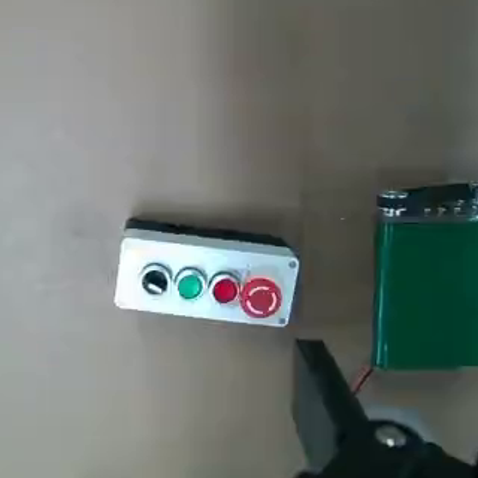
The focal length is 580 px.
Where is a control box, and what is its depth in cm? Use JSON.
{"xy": [179, 271], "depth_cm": 54.8}
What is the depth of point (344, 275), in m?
0.624
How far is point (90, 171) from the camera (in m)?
0.601
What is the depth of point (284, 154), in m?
0.600
